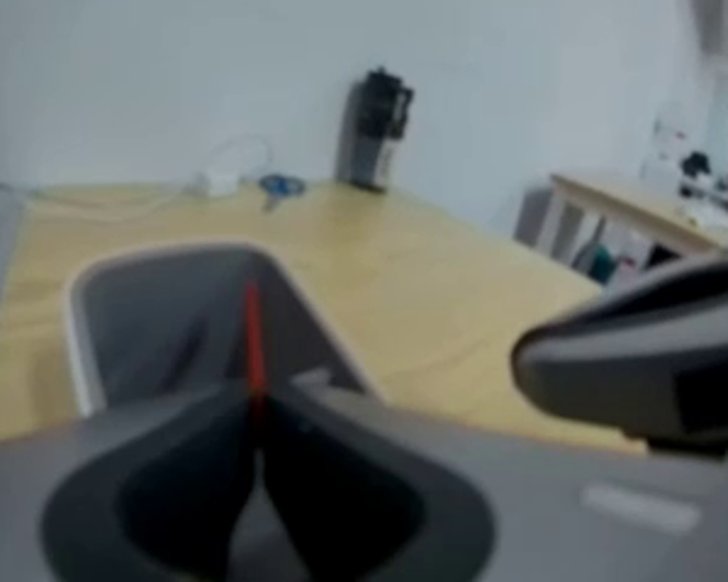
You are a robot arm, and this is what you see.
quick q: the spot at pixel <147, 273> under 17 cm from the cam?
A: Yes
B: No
A
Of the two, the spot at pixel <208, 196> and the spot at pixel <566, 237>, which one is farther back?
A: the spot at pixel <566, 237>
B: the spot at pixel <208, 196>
A
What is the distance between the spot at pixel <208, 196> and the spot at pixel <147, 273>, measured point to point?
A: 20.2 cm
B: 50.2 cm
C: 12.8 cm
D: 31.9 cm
D
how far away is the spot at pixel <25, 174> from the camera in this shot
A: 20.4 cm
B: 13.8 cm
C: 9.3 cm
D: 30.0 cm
D
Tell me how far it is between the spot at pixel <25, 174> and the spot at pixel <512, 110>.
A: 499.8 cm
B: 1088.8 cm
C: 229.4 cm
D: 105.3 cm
D
